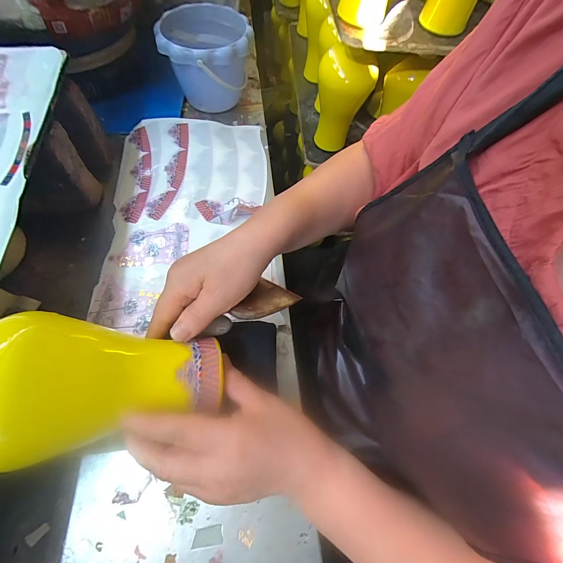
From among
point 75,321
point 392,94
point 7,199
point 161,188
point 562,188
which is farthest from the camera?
point 392,94

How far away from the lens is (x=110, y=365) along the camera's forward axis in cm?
20.5

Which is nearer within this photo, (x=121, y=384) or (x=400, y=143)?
(x=121, y=384)

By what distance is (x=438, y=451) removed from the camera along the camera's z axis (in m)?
0.20

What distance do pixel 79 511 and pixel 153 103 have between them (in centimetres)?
65.0

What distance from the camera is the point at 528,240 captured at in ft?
0.55

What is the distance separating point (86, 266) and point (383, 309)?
387 millimetres

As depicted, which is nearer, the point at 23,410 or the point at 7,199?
the point at 23,410

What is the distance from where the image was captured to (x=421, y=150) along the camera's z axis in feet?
0.80

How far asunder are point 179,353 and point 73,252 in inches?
11.22

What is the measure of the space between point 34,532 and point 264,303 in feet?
1.05

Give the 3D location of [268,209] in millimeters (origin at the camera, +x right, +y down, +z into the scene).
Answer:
(-13, -70, 271)

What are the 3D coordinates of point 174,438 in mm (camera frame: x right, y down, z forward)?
(-77, 113, 196)

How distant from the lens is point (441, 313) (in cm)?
18.8

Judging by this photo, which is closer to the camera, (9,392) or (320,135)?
(9,392)

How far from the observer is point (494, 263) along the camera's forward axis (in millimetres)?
162

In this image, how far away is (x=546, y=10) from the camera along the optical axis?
6.08 inches

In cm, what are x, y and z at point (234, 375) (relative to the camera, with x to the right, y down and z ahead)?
(-4.1, 8.1, 23.9)

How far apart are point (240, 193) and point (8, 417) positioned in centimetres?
38.1

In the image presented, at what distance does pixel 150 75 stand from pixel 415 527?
2.553ft

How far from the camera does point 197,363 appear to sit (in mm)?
226

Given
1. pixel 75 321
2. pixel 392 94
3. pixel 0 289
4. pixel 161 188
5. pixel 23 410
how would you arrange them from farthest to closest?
pixel 392 94 > pixel 161 188 > pixel 0 289 > pixel 75 321 > pixel 23 410

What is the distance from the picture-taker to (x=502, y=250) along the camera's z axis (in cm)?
16.0
